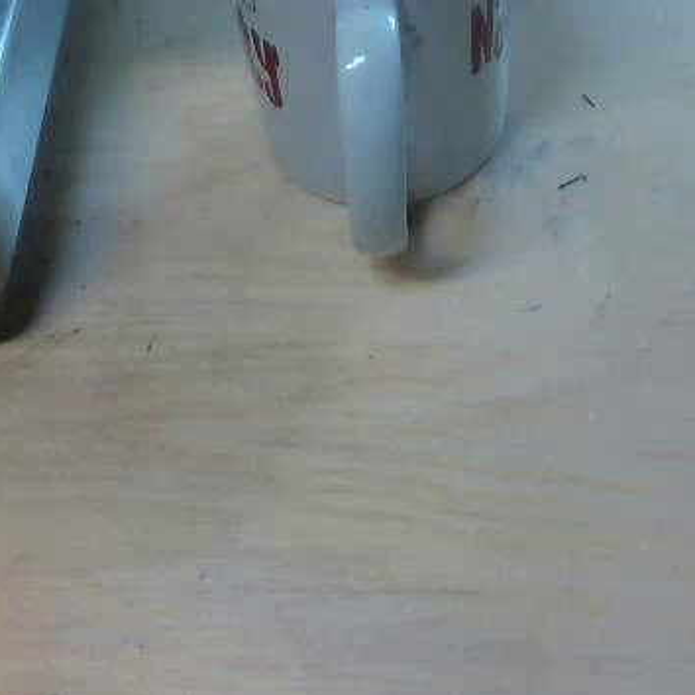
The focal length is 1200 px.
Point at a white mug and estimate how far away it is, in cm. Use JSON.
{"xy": [383, 93], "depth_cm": 30.8}
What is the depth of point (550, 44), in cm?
41.3
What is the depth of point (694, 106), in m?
0.390
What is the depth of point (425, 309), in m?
0.359
